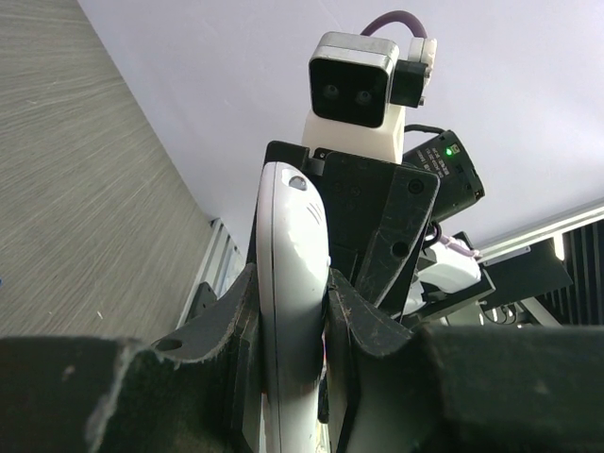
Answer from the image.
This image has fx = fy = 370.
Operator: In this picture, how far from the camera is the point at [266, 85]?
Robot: Looks like 24.7 inches.
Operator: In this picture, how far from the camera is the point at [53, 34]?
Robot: Looks like 17.7 inches.
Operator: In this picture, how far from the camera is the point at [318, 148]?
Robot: Looks like 8.4 inches.
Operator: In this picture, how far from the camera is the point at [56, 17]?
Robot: Looks like 18.4 inches.
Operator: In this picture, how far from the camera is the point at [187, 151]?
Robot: Looks like 26.3 inches.
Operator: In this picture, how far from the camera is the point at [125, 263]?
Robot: Looks like 16.4 inches.
